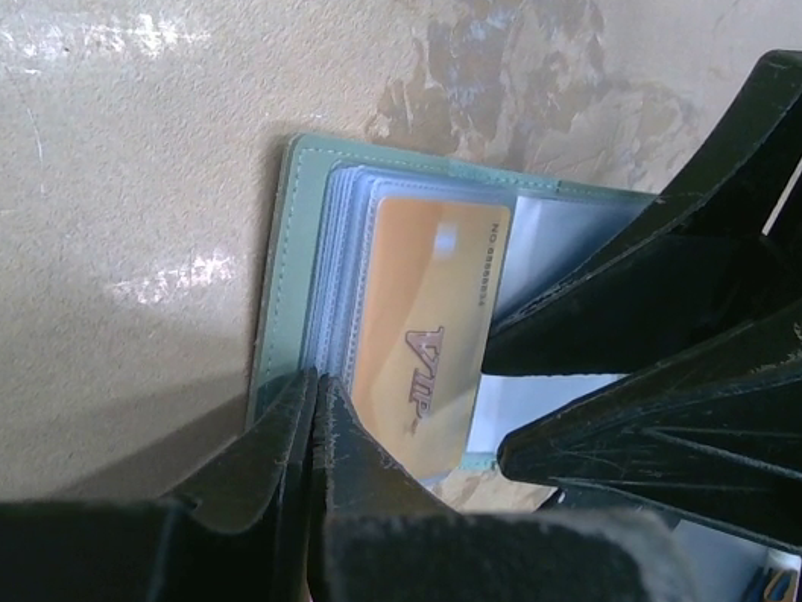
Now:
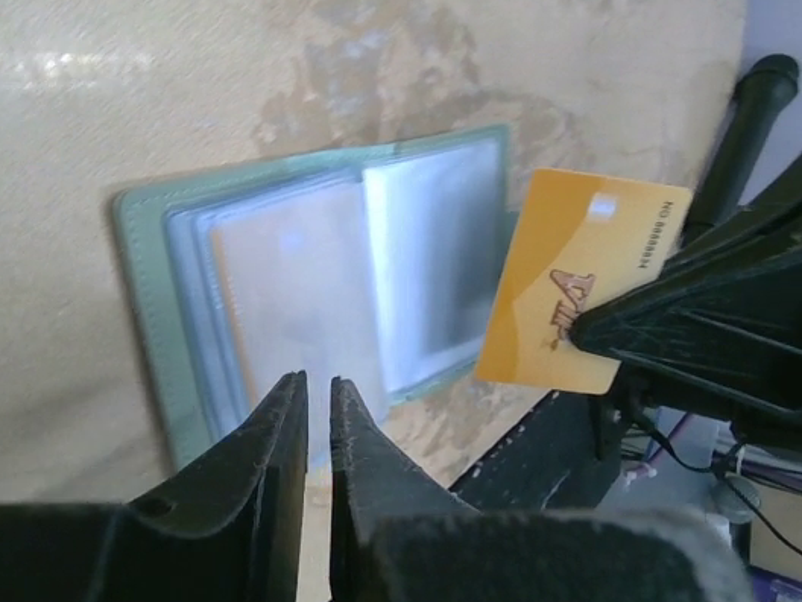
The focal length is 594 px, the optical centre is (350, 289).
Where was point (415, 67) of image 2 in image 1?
[540, 51]
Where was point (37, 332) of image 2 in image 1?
[124, 357]
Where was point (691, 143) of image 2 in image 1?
out of view
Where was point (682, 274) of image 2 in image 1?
moved
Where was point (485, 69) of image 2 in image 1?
[610, 54]
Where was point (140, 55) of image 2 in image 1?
[252, 33]
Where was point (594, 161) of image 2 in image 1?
hidden
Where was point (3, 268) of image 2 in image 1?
[91, 285]
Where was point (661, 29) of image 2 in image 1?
[790, 9]
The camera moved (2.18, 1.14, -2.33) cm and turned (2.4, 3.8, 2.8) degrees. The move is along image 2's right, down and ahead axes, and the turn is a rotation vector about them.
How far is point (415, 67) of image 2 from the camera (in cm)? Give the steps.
In image 1: (540, 51)
Lens distortion: small
With the camera's turn undone = (540, 51) rotated by (-2.4, -3.8, -2.8) degrees = (484, 76)
Parallax in x = 484 - 415 = 69 px
Pixels from centre = 484 - 350 = 134 px
Depth = (focal length * move right - pixels from centre * move ahead) / parallax = (594 * 2.18 - 134 * (-2.33)) / 69 = (1294.92 - (-312.22)) / 69 = 1607.14 / 69 = 23.3 cm
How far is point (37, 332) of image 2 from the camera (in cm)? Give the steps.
In image 1: (124, 357)
Lens distortion: small
With the camera's turn undone = (124, 357) rotated by (-2.4, -3.8, -2.8) degrees = (80, 397)
Parallax in y = 397 - 332 = 65 px
Pixels from centre = 397 - 289 = 108 px
Depth = (focal length * move down - pixels from centre * move ahead) / parallax = (594 * 1.14 - 108 * (-2.33)) / 65 = (677.16 - (-251.64)) / 65 = 928.8 / 65 = 14.3 cm
